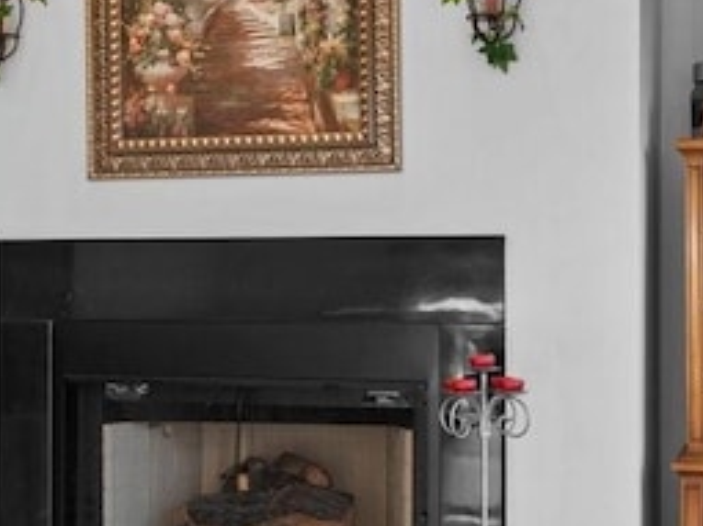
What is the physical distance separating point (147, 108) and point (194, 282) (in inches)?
18.2

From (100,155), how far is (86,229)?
0.64ft

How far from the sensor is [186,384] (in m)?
4.60

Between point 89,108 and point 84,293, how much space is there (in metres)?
0.48

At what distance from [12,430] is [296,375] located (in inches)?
31.1

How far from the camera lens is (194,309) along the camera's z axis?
457 centimetres

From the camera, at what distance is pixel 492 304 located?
4399 millimetres

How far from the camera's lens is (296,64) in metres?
4.53

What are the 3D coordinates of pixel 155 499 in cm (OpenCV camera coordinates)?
(-51, 62, 475)

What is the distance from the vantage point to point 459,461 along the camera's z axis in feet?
14.4

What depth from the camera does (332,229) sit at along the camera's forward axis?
4.51m

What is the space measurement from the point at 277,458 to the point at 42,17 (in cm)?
130

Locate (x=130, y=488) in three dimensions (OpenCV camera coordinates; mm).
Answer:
(-580, 595, 4755)

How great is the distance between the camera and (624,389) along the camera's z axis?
4322 millimetres

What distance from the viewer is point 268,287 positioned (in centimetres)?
453

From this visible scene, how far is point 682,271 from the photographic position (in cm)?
504

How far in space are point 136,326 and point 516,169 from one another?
104 centimetres

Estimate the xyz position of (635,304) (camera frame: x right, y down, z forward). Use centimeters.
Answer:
(66, 10, 433)
